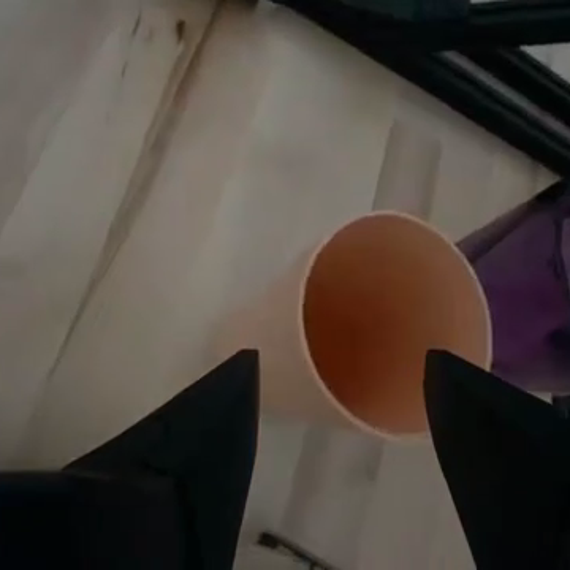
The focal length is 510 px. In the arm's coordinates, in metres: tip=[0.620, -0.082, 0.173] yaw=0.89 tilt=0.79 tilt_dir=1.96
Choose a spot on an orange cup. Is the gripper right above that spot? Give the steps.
Orange cup: pixel (387, 317)
Spot straight below the gripper: (179, 425)
Offset right in the image ~ 0.065 m
Offset up in the image ~ 0.041 m
Image right, in the arm's axes = (cos(yaw), sin(yaw)) = (cos(0.89), sin(0.89)) = (0.629, 0.777)
Image up, in the arm's axes = (-sin(yaw), cos(yaw)) = (-0.777, 0.629)
Move = offset right * image right + offset up * image up = 0.065 * (0.629, 0.777) + 0.041 * (-0.777, 0.629) = (0.009, 0.076) m
Goal = tip + move = (0.620, -0.082) + (0.009, 0.076) = (0.629, -0.006) m
Distance to move = sqrt(0.009**2 + 0.076**2) = 0.077 m
Lined up (within 0.02 m)? 0.077 >= 0.02, so no
